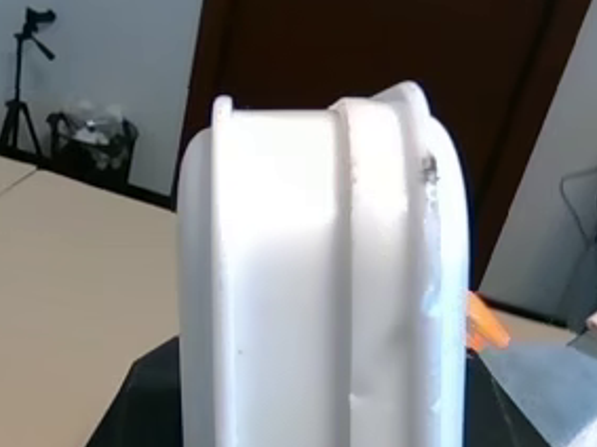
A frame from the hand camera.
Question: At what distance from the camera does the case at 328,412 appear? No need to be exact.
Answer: 3 inches

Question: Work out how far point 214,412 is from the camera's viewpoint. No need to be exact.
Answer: 3 inches

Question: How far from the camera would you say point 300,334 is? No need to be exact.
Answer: 3 inches

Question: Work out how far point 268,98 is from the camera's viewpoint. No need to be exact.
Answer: 93 inches

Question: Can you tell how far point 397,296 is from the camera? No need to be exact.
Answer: 3 inches

